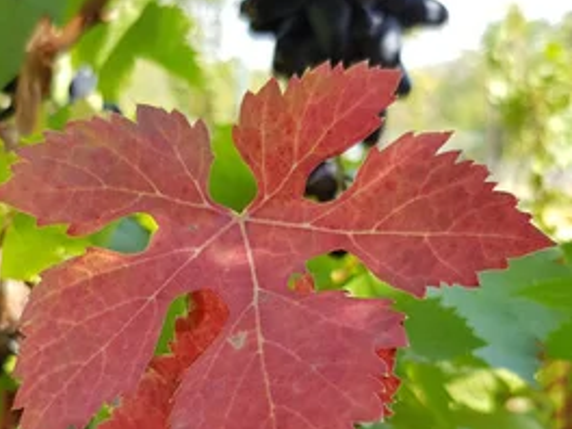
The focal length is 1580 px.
Q: Which is further into the scene, the point at column 239, row 367 or the point at column 471, row 399?
A: point at column 471, row 399
Q: Distance, the point at column 471, row 399 to the grape vine leaf near column 256, row 269 in cm? Just the number.
A: 31.5
Q: Is the distance from the camera to the point at column 263, row 9 smaller than the distance from the camera to the point at column 412, row 183?
A: no
Q: Estimate the distance between the camera and the grape vine leaf near column 256, row 269. Report lengths in cm. Just the number.
A: 34.5
Q: So how far is the point at column 239, row 367 from the point at column 263, row 9 in cm? Just the number.
A: 26.8
